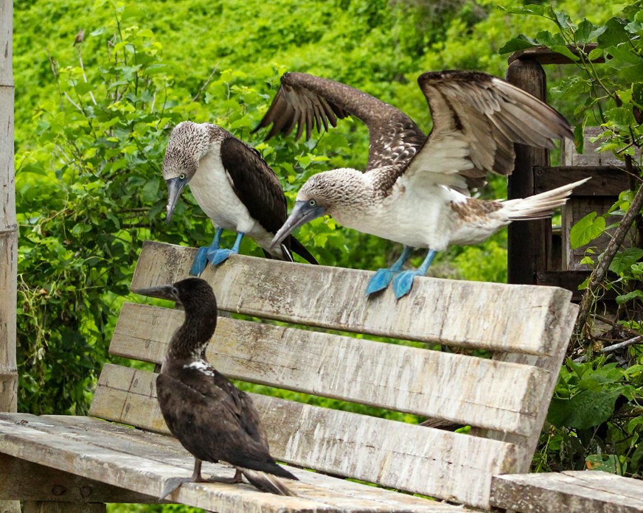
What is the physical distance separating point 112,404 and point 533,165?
79.0 inches

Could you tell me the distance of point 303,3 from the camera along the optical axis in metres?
26.1

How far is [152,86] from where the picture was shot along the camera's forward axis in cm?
1150

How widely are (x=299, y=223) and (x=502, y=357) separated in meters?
1.69

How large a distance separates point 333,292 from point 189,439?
5.22 feet

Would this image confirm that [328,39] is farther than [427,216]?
Yes

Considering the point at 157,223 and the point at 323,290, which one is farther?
the point at 157,223

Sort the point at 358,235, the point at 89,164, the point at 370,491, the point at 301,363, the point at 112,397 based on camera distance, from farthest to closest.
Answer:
the point at 358,235, the point at 89,164, the point at 112,397, the point at 301,363, the point at 370,491

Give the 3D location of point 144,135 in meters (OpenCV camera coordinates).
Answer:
(-0.86, -0.59, 10.56)

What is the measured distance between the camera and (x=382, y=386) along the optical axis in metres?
6.85

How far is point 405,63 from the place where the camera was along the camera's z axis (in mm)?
25172

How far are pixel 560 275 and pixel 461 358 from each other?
245 cm

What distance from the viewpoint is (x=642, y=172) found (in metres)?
7.86

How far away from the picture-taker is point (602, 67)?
19828 mm

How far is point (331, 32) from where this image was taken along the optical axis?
25.5 m

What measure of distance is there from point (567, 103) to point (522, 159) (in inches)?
495

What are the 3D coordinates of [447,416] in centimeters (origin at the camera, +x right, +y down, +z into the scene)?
(37, 47, 643)

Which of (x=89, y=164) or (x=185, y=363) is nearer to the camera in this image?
(x=185, y=363)

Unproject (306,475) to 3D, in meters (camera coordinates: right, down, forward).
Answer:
(-0.05, 0.68, 6.74)

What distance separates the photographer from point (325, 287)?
24.7 feet

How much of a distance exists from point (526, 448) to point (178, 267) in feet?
9.76

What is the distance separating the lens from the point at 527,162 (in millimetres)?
9070

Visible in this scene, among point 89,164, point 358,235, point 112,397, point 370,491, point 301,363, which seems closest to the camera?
point 370,491
